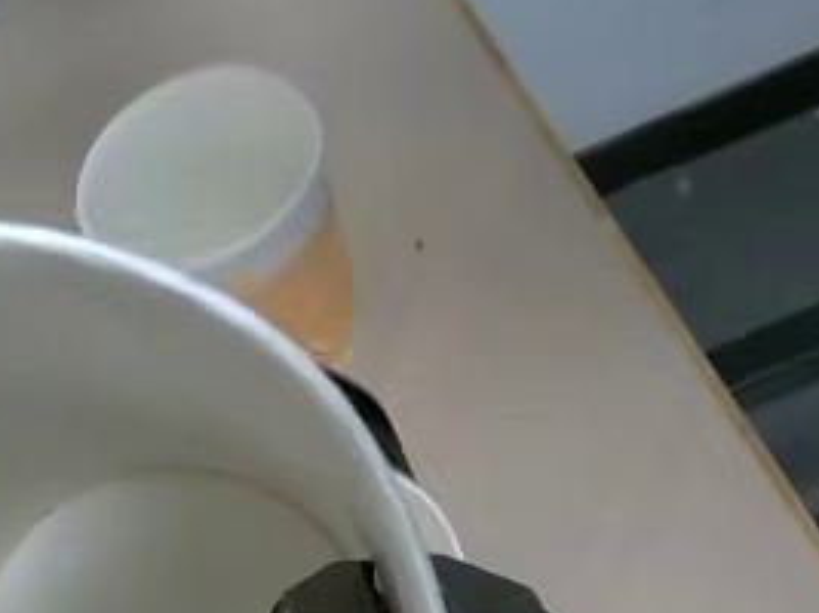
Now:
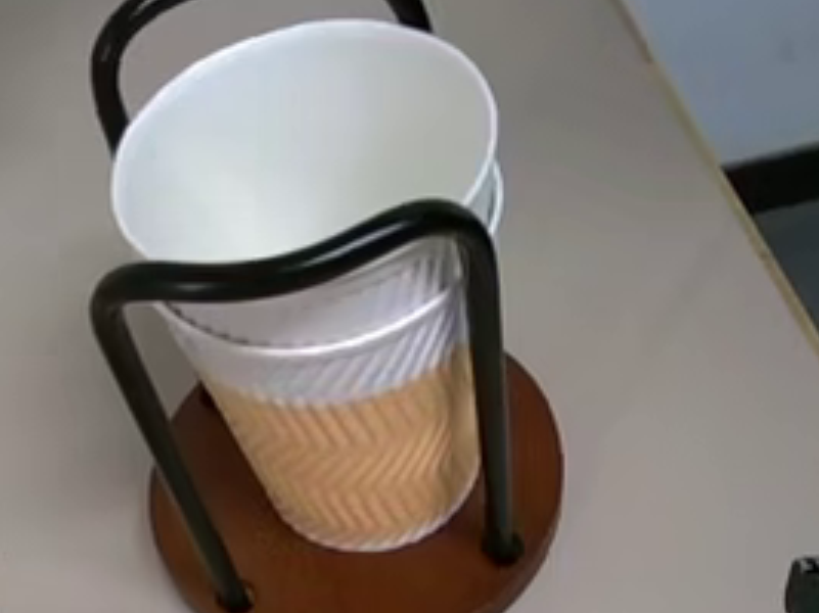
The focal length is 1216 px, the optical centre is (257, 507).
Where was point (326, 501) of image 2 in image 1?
out of view
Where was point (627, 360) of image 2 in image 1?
[651, 536]
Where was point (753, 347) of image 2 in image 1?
[769, 508]
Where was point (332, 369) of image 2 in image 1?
out of view
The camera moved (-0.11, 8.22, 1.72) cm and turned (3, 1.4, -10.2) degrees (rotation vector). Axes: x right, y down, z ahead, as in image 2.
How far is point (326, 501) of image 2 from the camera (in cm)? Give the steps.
Match in image 1: out of view, so can't triangulate
Depth by eye ≈ 27.0 cm
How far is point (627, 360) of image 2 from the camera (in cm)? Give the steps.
Match in image 1: (651, 536)
Lens distortion: small
With the camera's turn undone = (651, 536) rotated by (-3, -1.4, 10.2) degrees = (603, 666)
Parallax in y = 666 - 360 = 306 px
Pixels from centre = 666 - 507 = 159 px
Depth = (focal length · move down - pixels from centre · move ahead) / parallax = (1216 · 8.22 - 159 · 1.72) / 306 = (9995.52 - 273.48) / 306 = 9722.04 / 306 = 31.8 cm
